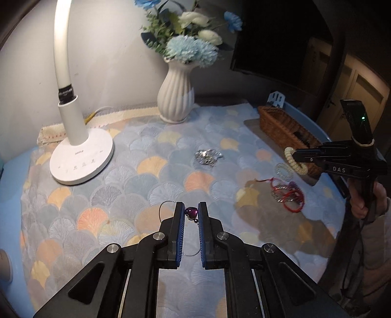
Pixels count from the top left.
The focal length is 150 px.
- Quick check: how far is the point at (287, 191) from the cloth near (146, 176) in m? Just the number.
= 0.290
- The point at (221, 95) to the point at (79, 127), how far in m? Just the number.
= 0.479
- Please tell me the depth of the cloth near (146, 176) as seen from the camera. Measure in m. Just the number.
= 0.258
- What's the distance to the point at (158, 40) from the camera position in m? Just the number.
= 0.226
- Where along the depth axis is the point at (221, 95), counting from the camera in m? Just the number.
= 0.516
